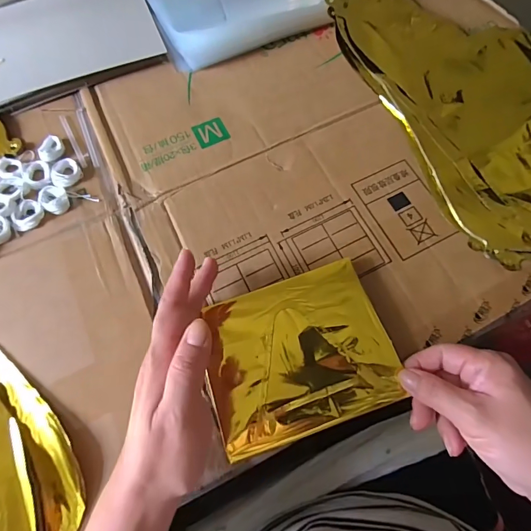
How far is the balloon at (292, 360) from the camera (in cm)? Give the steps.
Opposite edges: (208, 390), (384, 328)
Real span: about 15.2 cm
Span in pixels = sqrt((384 - 208)^2 + (390 - 328)^2) = 187 px
Focal length: about 390 px
Depth = focal length * real span / span in pixels = 390 * 15.2 / 187 = 31.7 cm
